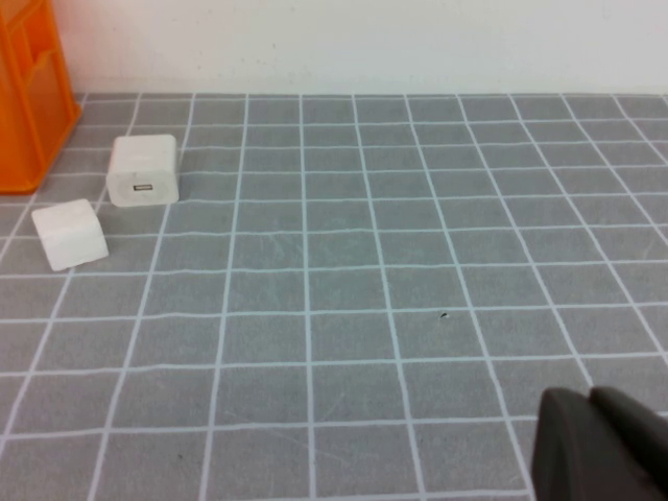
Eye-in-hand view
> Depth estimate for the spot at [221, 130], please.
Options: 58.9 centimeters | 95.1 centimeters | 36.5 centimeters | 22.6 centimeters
58.9 centimeters
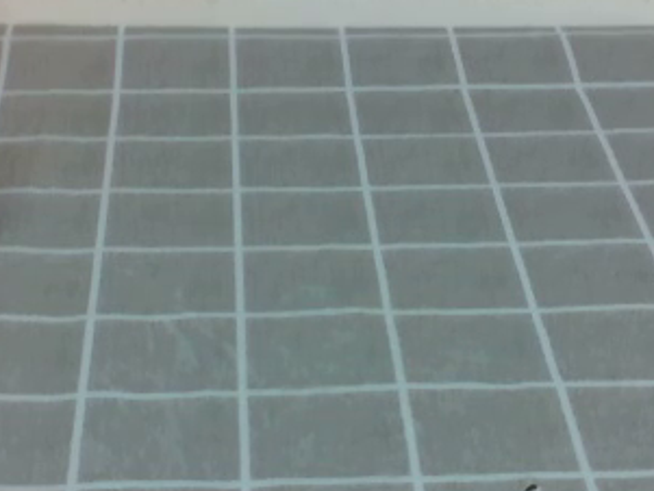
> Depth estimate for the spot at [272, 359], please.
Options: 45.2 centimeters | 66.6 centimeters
45.2 centimeters
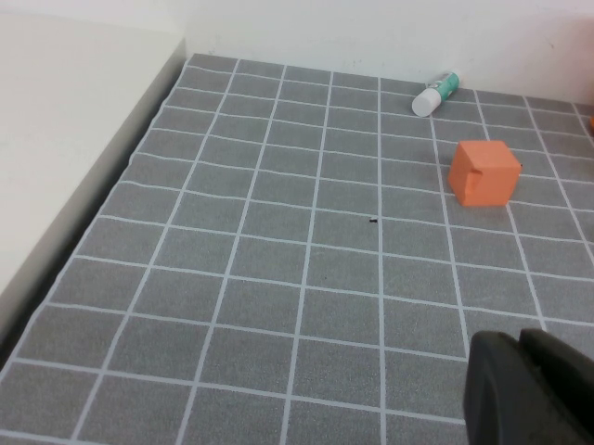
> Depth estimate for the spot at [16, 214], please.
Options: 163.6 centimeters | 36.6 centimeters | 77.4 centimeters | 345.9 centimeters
36.6 centimeters
